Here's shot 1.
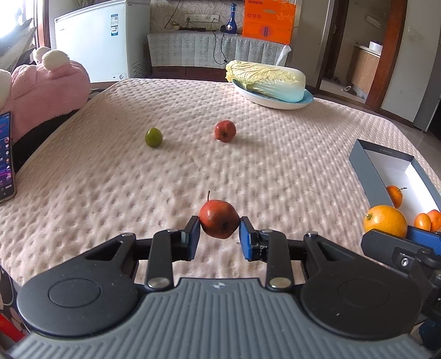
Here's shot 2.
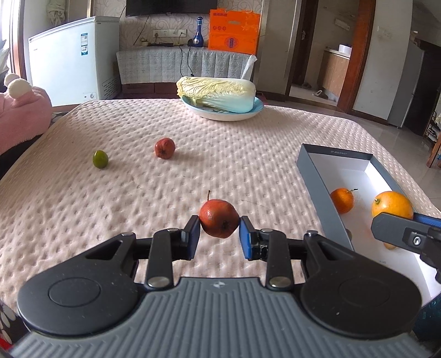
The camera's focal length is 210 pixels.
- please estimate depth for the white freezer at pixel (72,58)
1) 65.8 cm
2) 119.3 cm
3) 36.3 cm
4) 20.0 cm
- 2
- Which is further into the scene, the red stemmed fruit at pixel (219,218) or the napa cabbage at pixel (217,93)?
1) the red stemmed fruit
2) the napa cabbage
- 2
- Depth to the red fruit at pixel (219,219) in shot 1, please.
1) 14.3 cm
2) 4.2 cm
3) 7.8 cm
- 1
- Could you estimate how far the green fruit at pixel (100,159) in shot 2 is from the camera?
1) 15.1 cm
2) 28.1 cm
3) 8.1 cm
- 2
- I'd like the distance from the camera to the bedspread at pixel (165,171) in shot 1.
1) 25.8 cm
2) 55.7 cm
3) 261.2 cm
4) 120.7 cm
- 1
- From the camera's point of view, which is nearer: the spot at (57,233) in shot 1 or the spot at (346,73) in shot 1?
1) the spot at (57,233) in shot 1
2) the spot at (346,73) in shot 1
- 1
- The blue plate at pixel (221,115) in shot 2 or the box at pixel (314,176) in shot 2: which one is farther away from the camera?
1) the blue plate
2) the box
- 1
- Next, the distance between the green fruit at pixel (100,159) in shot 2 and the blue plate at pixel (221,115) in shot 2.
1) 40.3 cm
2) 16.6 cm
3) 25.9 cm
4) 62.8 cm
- 3
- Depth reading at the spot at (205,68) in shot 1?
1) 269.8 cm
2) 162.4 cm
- 2
